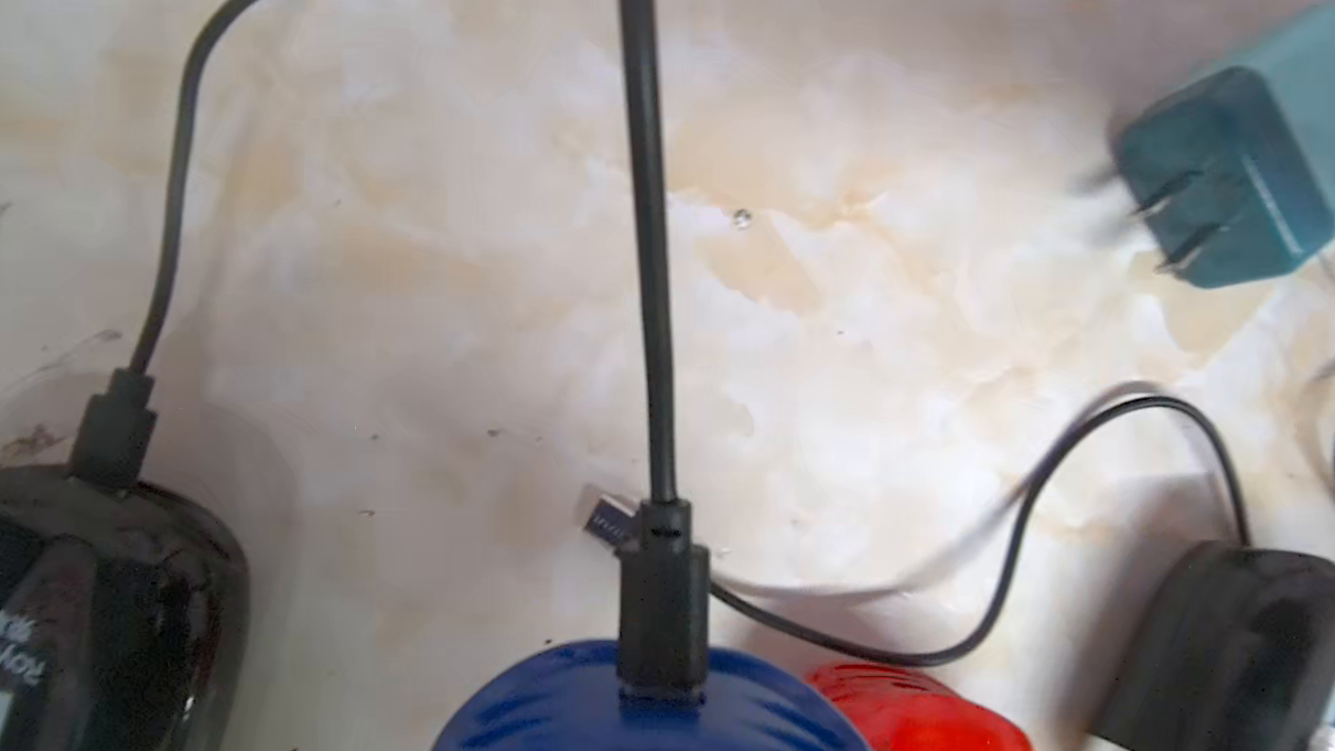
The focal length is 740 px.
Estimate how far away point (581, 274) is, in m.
0.149
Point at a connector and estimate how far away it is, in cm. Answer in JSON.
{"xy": [111, 439], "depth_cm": 11.5}
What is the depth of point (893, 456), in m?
0.162
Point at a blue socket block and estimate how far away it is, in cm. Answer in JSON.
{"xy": [1266, 154], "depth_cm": 15.3}
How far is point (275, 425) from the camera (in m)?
0.137
